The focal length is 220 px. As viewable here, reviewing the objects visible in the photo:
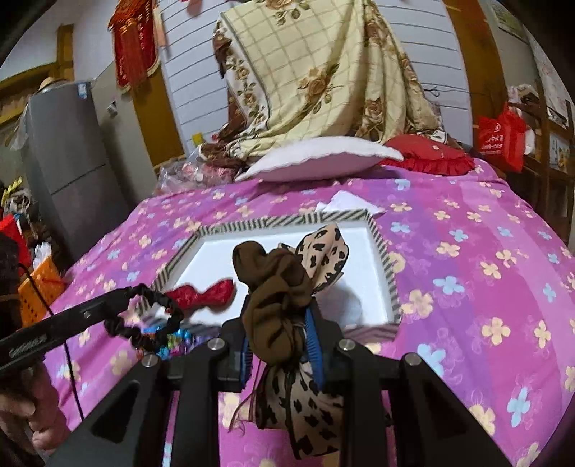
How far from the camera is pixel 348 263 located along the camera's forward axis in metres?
0.30

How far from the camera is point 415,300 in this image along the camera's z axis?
20.9 centimetres

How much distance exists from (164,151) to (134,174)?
427mm

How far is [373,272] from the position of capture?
27.0cm

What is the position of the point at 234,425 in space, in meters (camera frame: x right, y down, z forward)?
(-0.038, 0.162, 0.147)

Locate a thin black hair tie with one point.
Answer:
[144, 318]

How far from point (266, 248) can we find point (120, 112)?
5.924 feet

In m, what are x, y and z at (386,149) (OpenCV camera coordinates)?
(0.270, -0.237, 0.458)

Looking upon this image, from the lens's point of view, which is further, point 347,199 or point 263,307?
point 347,199

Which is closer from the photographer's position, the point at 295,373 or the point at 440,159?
the point at 295,373

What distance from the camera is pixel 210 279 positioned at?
13.24 inches

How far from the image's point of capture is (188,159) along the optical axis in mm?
1022

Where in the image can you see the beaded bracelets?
(173,340)

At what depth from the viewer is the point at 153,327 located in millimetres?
259

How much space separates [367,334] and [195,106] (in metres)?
1.41

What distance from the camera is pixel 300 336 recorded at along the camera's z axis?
96mm

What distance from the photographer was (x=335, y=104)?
28.94 inches

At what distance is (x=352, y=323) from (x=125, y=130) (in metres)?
1.91

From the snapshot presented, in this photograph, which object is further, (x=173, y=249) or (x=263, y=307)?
(x=173, y=249)
